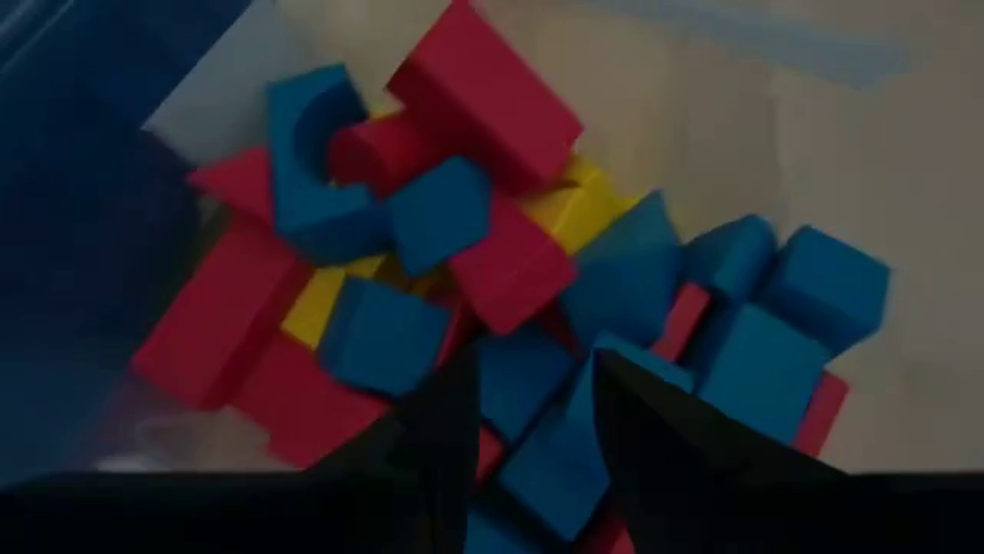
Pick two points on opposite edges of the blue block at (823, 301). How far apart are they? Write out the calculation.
Physical span ≈ 2.7 cm
Opposite edges: (807, 333), (851, 249)
Span in pixels = √((851 − 807)² + (333 − 249)²) = 95 px
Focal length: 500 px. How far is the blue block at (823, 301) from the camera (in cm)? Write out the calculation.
Distance = focal length × physical span / span in pixels = 500 × 2.7 / 95 = 14.2 cm
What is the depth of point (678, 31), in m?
0.244
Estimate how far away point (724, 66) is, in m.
0.236
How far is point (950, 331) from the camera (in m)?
0.191
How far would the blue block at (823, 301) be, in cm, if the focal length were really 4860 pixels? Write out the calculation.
Distance = focal length × physical span / span in pixels = 4860 × 2.7 / 95 = 138.1 cm
